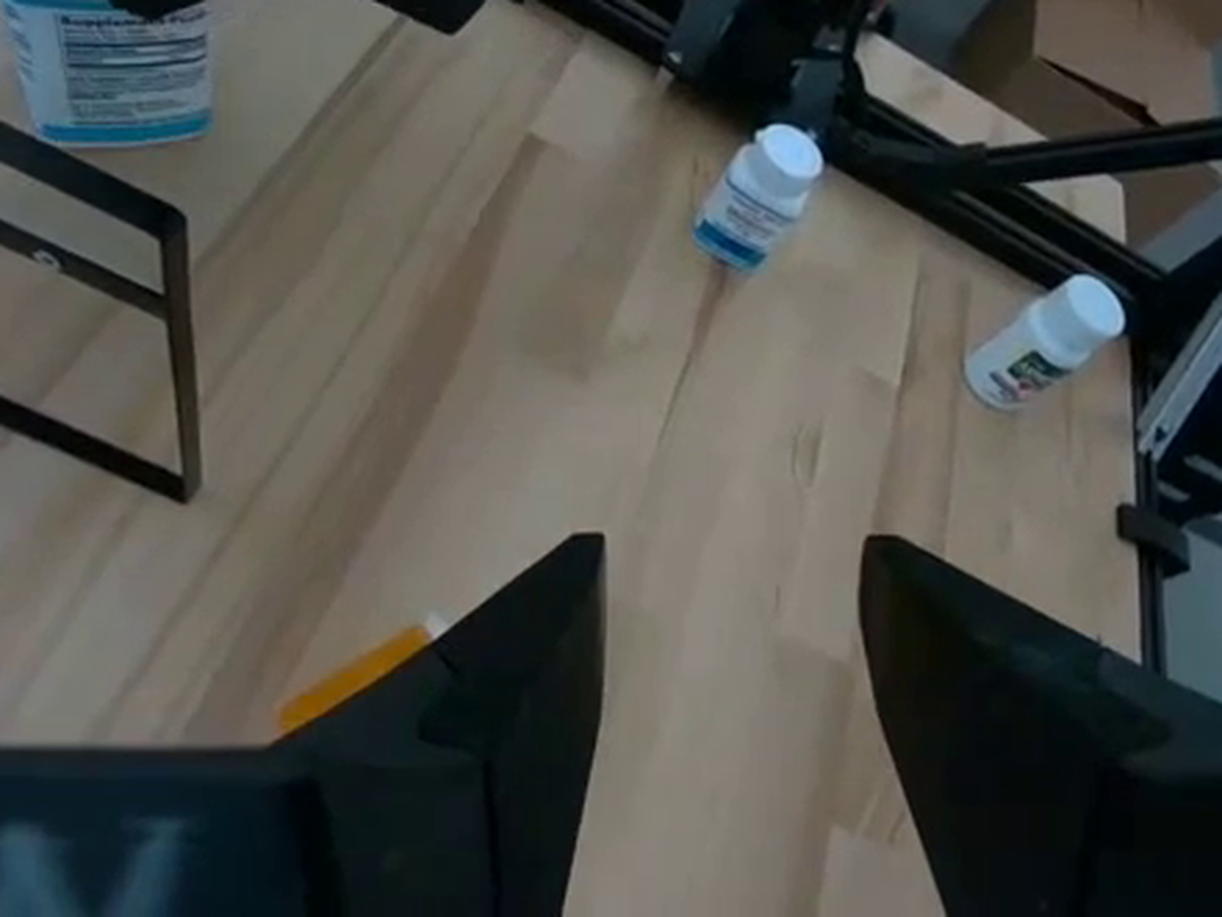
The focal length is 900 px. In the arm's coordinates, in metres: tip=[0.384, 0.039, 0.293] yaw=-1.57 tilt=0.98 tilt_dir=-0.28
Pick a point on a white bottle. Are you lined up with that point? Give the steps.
White bottle: pixel (112, 67)
Where the gripper would land if it went straight down: (394, 869)
Error right in the picture ≈ -0.131 m
Error up in the picture ≈ 0.173 m
Picture right, in the arm's axes = (cos(yaw), sin(yaw)) = (cos(-1.57), sin(-1.57)) = (0.001, -1.000)
Picture up, in the arm's axes = (-sin(yaw), cos(yaw)) = (1.000, 0.001)
Move = error right × picture right + error up × picture up = -0.131 × (0.001, -1.000) + 0.173 × (1.000, 0.001) = (0.173, 0.131) m
New position = tip + move = (0.384, 0.039) + (0.173, 0.131) = (0.557, 0.170) m
Distance to move = √(0.173² + 0.131²) = 0.217 m
Lined up (within 0.02 m)? 0.217 ≥ 0.02, so no
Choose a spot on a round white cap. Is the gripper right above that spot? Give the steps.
Round white cap: pixel (788, 159)
Where the gripper would land if it went straight down: (394, 869)
Error right in the picture ≈ 0.146 m
Error up in the picture ≈ 0.353 m
Picture right, in the arm's axes = (cos(yaw), sin(yaw)) = (cos(-1.57), sin(-1.57)) = (0.001, -1.000)
Picture up, in the arm's axes = (-sin(yaw), cos(yaw)) = (1.000, 0.001)
Move = error right × picture right + error up × picture up = 0.146 × (0.001, -1.000) + 0.353 × (1.000, 0.001) = (0.353, -0.146) m
New position = tip + move = (0.384, 0.039) + (0.353, -0.146) = (0.737, -0.107) m
Distance to move = √(0.353² + (-0.146)²) = 0.382 m
Lined up (within 0.02 m)? 0.382 ≥ 0.02, so no
